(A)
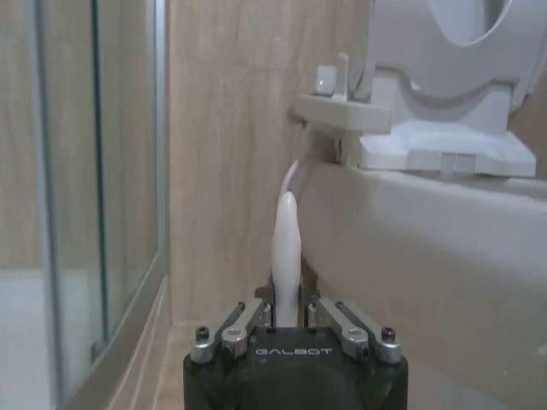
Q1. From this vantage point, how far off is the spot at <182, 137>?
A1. 31.3 in

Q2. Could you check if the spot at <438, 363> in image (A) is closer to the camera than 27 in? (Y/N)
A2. Y

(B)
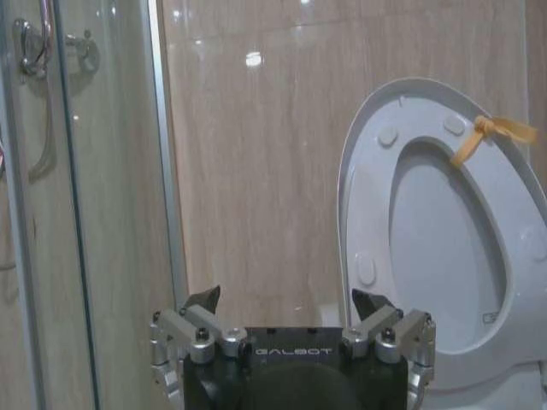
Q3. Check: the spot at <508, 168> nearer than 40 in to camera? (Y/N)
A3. Y

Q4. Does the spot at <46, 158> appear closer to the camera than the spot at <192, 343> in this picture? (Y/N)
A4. N

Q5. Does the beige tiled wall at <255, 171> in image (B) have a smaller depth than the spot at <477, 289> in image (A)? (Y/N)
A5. N

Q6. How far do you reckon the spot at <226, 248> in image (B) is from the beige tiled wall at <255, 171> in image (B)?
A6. 7.9 in

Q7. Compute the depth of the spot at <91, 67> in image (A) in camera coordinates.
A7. 16.7 in

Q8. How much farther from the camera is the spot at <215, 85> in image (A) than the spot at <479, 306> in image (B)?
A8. 9.8 in

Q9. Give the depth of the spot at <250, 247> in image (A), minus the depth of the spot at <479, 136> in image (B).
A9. 13.1 in

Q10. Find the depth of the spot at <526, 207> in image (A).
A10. 11.6 in

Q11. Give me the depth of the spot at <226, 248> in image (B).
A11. 33.5 in

